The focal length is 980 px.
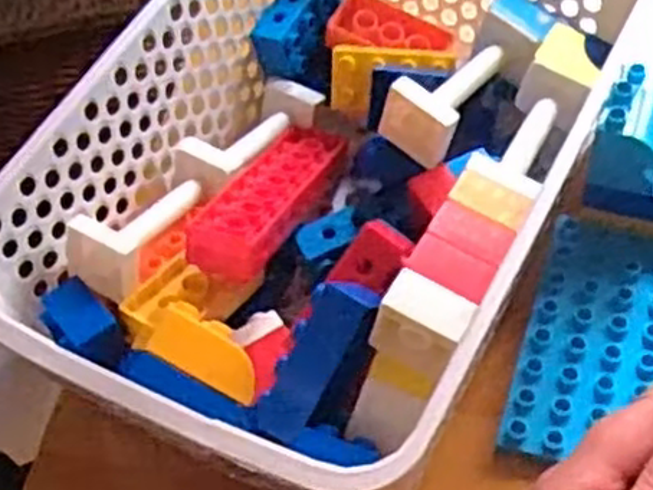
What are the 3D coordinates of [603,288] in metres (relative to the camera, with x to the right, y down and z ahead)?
(0.130, 0.020, 0.457)

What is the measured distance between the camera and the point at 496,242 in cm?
37.7

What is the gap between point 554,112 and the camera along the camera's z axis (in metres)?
0.436

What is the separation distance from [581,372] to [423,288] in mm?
115

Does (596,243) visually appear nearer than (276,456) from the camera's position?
No

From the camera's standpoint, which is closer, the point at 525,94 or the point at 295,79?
the point at 525,94

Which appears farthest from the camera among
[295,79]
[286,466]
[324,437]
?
[295,79]

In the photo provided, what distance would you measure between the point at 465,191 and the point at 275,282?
112 millimetres

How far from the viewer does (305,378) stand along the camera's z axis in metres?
0.383

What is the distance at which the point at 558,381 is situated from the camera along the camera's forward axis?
1.428 feet

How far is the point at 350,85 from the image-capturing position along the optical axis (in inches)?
20.07

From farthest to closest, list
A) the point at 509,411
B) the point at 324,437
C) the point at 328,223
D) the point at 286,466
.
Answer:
the point at 328,223 > the point at 509,411 > the point at 324,437 > the point at 286,466

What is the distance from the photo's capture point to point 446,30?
54.7 centimetres

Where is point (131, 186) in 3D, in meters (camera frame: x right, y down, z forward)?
(-0.092, -0.028, 0.470)

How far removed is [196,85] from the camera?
1.617 ft

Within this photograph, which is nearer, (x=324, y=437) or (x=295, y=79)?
(x=324, y=437)

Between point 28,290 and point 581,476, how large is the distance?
0.242 metres

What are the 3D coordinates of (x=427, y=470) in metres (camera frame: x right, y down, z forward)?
(0.044, 0.098, 0.424)

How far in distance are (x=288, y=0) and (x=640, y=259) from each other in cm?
22.8

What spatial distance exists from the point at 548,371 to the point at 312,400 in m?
0.120

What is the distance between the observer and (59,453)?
453 millimetres

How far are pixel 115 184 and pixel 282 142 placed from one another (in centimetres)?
9.3

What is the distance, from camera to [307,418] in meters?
0.376
